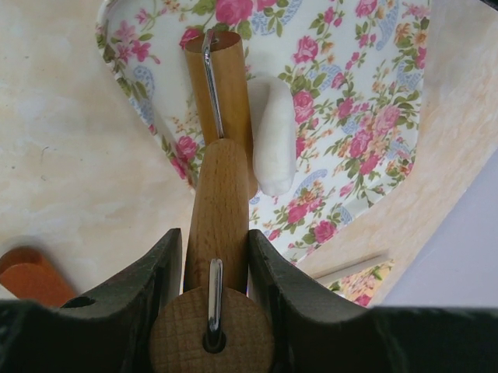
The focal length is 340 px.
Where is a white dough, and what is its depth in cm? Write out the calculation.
Position in the image: (271, 101)
Edge pixels: (270, 77), (277, 195)
Span in pixels = sqrt((277 - 270)^2 + (195 - 77)^2) = 118 px
Physical span ≈ 7.2 cm
Distance from the camera = focal length * physical span / span in pixels = 340 * 7.2 / 118 = 20.7 cm
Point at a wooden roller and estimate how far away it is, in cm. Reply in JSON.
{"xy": [228, 60], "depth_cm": 16.4}
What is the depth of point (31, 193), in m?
0.188
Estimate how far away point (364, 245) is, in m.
0.464
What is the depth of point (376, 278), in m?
0.539
